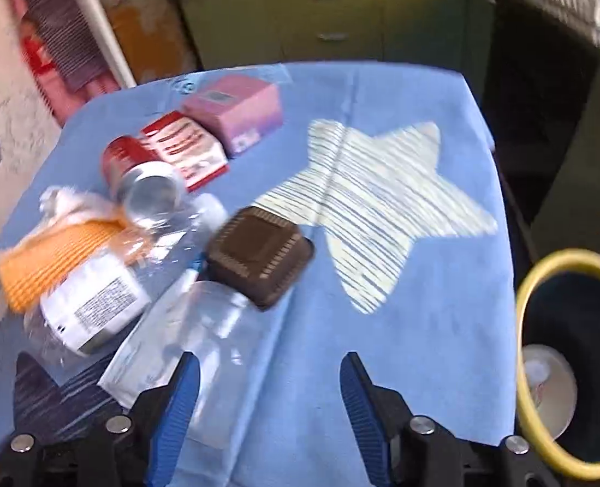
If I'm looking through this camera, how far away is the spot at pixel (35, 66)?
Answer: It's roughly 76 cm from the lens.
Work out how far the spot at pixel (408, 134) is from the camera's viewpoint.
Answer: Roughly 32 cm from the viewpoint.
Depth estimate for the spot at pixel (130, 81), please.
Answer: About 90 cm from the camera.
